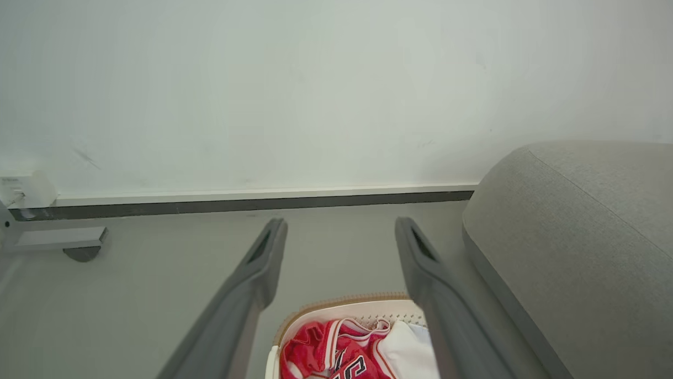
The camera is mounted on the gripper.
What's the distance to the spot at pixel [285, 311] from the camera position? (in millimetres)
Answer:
548 millimetres from the camera.
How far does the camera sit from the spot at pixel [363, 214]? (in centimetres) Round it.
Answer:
Somewhere near 82 centimetres.
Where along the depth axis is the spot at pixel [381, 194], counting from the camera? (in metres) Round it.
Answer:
That's 0.84 metres.
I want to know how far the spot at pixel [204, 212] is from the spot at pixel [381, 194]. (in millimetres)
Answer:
About 524 millimetres apart.
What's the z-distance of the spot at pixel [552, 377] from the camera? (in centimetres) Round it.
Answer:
Roughly 45 centimetres from the viewpoint.
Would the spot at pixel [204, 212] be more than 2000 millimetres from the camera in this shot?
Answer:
no
